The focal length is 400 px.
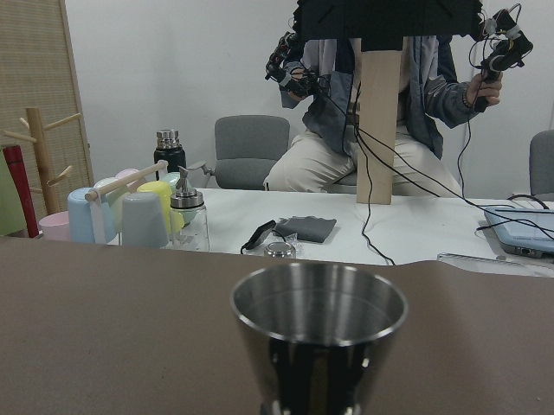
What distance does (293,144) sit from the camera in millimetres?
1462

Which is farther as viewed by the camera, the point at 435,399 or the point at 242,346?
the point at 242,346

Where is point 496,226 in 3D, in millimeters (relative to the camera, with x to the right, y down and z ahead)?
(464, 36, 853)

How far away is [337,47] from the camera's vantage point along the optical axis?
143.6cm

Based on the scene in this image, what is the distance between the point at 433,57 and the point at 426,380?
1.35 m

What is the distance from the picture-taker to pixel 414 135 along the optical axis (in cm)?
146.4

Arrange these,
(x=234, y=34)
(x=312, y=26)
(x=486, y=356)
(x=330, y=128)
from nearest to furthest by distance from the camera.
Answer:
(x=486, y=356) < (x=312, y=26) < (x=330, y=128) < (x=234, y=34)

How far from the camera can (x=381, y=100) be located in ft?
3.36

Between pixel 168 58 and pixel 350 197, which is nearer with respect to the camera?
pixel 350 197

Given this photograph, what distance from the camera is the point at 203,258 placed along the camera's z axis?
54.9cm

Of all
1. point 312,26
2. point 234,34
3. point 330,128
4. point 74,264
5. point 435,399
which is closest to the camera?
point 435,399

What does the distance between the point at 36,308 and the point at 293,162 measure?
0.98m

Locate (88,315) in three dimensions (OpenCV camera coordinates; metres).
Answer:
(-0.199, 0.111, 0.423)

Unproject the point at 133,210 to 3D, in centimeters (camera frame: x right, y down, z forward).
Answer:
(-22.3, 0.1, 62.4)

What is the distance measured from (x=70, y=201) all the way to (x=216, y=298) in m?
0.35

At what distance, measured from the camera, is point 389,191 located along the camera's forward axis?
1085 mm

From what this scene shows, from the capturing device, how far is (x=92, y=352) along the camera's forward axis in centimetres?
36.5

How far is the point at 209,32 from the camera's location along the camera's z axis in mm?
2300

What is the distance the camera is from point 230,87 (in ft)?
7.79

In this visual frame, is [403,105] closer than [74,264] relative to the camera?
No

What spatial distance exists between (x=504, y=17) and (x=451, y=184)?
0.49m

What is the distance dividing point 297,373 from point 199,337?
0.22 m

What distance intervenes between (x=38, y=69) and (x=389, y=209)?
4.787ft
